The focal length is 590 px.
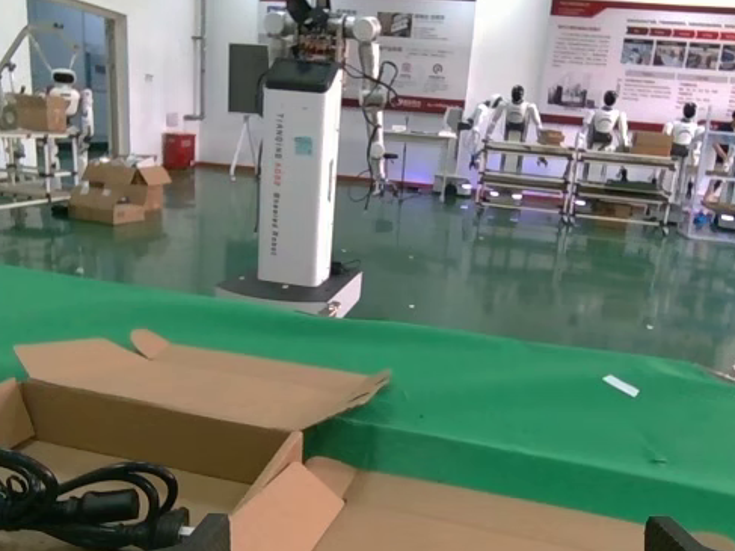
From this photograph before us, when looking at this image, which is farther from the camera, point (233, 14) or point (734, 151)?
point (233, 14)

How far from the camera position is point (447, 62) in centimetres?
625.6

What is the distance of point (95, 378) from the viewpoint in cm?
53.9

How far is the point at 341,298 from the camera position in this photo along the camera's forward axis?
9.008 ft

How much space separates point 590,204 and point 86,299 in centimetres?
563.0

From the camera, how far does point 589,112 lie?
19.798 feet

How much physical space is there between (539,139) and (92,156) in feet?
14.647

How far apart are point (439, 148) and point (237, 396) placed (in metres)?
6.031

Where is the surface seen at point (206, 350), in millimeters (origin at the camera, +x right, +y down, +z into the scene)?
(-190, 89, 706)

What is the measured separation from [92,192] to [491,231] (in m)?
3.303

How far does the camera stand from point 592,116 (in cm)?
572.9

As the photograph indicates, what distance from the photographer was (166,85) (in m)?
6.701

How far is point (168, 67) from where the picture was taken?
262.82 inches

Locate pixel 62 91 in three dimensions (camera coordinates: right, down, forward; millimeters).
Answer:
(-2510, -1519, 4969)

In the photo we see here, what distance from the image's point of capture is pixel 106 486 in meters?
0.428

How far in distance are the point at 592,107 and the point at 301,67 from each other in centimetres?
443.2

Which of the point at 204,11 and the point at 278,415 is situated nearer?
the point at 278,415

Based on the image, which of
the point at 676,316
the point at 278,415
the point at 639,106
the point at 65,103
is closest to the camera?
the point at 278,415

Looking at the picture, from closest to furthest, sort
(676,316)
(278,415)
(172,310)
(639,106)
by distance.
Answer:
(278,415)
(172,310)
(676,316)
(639,106)

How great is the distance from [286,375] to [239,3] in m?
6.867

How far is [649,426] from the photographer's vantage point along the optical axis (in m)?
0.565

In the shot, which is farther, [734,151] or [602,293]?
[734,151]

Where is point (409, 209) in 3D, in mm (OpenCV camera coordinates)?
(418, -650, 5804)
